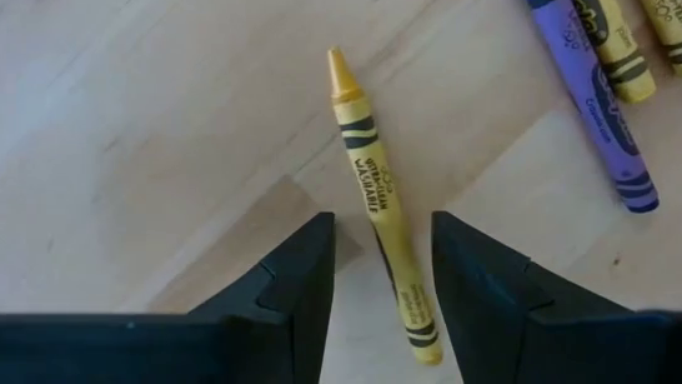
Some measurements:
Which side of centre, left or right, is the only one the yellow paper-wrapped crayon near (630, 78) is present in?
Right.
Quick one, camera's view: which side of the yellow paper-wrapped crayon is closer to the gripper, left or right?
Left.
